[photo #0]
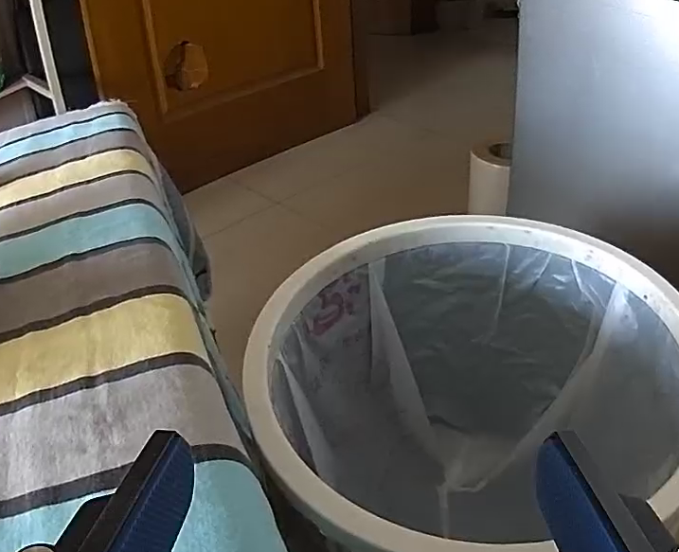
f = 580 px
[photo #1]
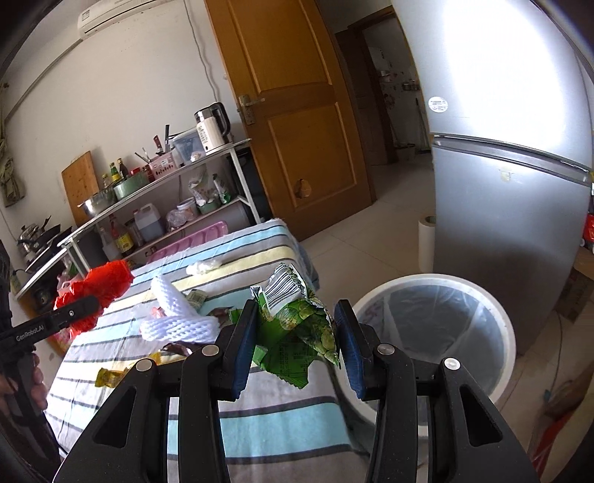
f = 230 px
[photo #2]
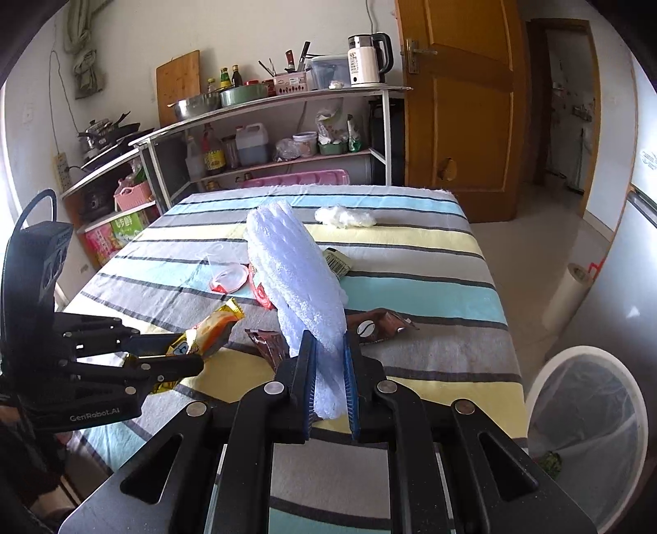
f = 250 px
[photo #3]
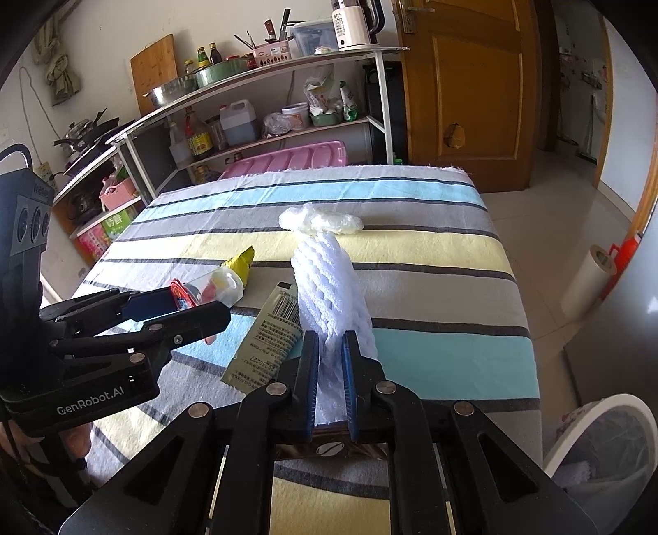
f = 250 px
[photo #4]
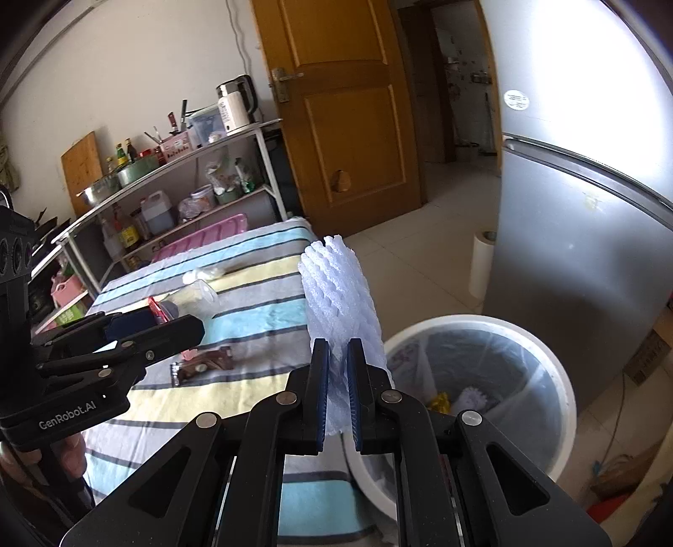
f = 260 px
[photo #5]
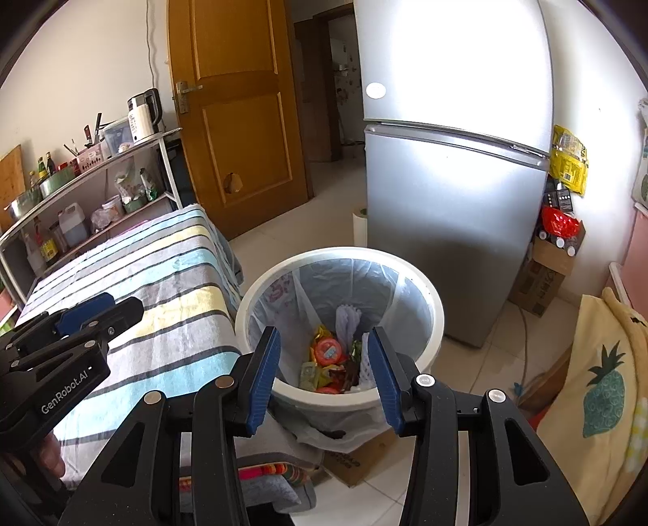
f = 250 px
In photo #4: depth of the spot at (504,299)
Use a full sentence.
In camera coordinates, the spot at (504,299) has a depth of 60.3 cm.
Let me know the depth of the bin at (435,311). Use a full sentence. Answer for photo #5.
The camera's distance to the bin at (435,311) comes out to 25.6 cm.
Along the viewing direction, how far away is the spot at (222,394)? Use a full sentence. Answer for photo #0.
The camera is separated from the spot at (222,394) by 22.1 cm.
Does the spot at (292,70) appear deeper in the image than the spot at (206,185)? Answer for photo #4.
No
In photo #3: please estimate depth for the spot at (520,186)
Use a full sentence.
From the look of it, the spot at (520,186) is 107.5 cm from the camera.
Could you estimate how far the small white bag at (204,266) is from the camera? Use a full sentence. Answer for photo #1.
The distance from the camera to the small white bag at (204,266) is 42.4 cm.
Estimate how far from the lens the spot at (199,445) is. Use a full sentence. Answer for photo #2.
The estimated depth of the spot at (199,445) from the camera is 5.0 cm.
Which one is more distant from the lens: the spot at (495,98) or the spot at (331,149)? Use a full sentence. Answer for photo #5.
Depth comparison of the spot at (495,98) and the spot at (331,149): the farther is the spot at (331,149).
